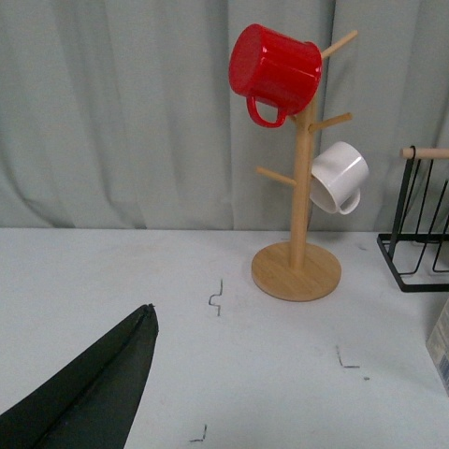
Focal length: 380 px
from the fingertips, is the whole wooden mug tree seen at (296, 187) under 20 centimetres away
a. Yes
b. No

b.

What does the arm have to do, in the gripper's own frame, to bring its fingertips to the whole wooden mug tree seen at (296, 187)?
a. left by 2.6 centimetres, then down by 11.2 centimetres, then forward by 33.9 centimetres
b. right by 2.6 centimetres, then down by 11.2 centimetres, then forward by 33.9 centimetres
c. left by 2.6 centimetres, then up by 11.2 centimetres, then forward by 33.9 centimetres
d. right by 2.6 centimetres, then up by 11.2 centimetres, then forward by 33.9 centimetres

b.

